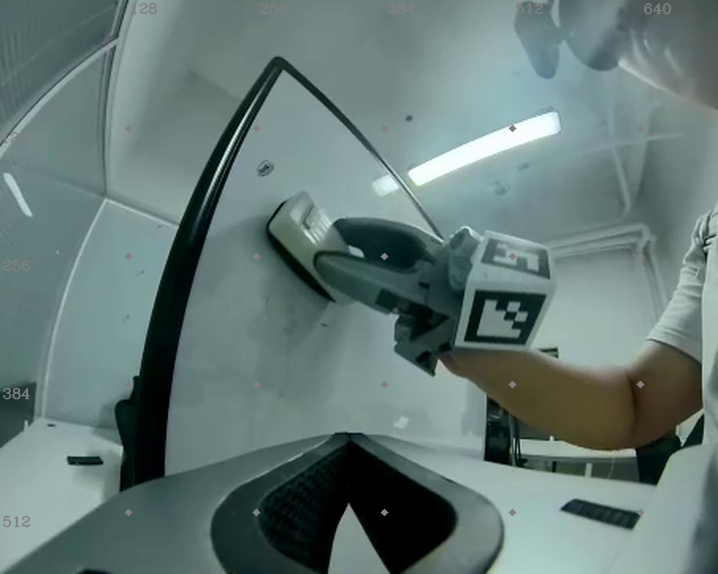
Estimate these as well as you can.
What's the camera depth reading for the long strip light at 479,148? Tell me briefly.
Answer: The long strip light at 479,148 sits about 1.55m away.
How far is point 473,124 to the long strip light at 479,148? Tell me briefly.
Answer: Close to 0.84m.
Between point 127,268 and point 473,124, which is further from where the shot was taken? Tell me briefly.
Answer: I'd go with point 473,124.
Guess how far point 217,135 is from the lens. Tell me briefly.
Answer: It's about 1.94m away.
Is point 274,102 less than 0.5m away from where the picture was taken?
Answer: Yes.
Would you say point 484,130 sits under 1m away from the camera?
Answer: No.
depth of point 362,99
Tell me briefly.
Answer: Somewhere near 2.04m.
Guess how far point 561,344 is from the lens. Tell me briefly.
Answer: About 2.22m from the camera.
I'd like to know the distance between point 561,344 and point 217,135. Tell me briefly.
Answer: Somewhere around 4.22m.
